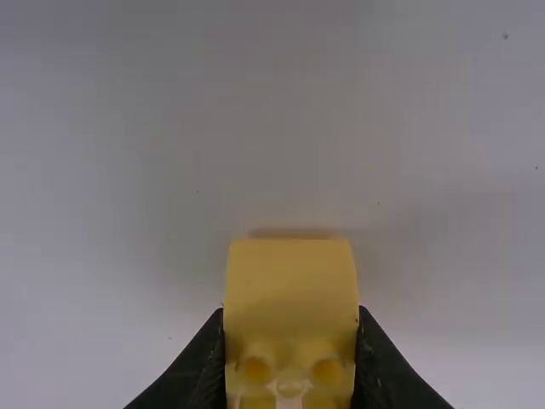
> I want to know how far the yellow block at (289, 294) is from the camera.
a) 8 centimeters
b) 4 centimeters
c) 2 centimeters
d) 16 centimeters
a
> For this image, determine the depth of pixel (480, 372).
a) 24 centimeters
b) 13 centimeters
c) 4 centimeters
d) 7 centimeters
b
> Range to pixel (266, 122)?
a) 8 centimeters
b) 14 centimeters
a
> distance from camera to pixel (392, 150)?
a) 4 centimeters
b) 8 centimeters
b
> How far is pixel (443, 244) from where the picture was taken?
a) 10 centimeters
b) 69 centimeters
c) 36 centimeters
d) 19 centimeters
a
> Find the distance between pixel (392, 150) and the yellow block at (289, 294).
a) 8 centimeters
b) 16 centimeters
c) 4 centimeters
d) 2 centimeters
c
> Pixel (484, 232): more than 7 centimeters from the lens or not?
a) Yes
b) No
a
